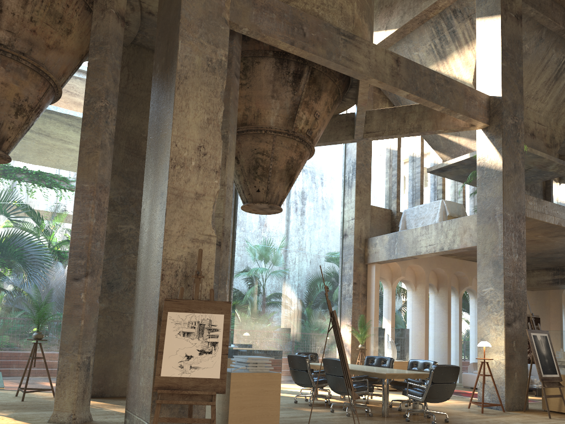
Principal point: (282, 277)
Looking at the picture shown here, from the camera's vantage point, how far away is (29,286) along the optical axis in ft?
116

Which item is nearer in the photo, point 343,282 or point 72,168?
point 343,282

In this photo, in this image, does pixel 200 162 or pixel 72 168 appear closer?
pixel 200 162

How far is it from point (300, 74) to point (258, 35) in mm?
1419

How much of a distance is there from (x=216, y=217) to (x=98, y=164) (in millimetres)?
1793

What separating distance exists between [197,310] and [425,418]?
459 cm

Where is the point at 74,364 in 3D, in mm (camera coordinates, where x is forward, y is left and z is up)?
(6118, 2621, -1098)

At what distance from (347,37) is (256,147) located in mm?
2395

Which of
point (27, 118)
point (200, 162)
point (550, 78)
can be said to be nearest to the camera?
point (200, 162)

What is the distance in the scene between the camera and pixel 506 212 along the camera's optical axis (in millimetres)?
9555

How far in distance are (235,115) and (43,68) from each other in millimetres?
2826

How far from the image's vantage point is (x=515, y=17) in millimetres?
10280

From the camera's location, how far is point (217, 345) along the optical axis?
491cm

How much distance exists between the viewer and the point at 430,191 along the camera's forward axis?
53.8m

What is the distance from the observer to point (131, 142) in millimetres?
8808

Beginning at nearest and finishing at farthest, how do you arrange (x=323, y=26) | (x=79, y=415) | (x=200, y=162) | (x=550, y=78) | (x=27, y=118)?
(x=200, y=162)
(x=79, y=415)
(x=27, y=118)
(x=323, y=26)
(x=550, y=78)

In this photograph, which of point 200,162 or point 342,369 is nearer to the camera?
point 200,162

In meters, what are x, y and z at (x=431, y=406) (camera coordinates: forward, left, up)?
(9.28, -2.86, -2.47)

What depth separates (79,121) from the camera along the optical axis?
42.1 meters

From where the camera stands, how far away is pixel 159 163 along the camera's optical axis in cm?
583

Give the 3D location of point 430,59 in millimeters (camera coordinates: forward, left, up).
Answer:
(12880, -3935, 5780)

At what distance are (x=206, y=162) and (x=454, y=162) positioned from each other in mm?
9699

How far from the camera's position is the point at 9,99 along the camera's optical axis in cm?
685
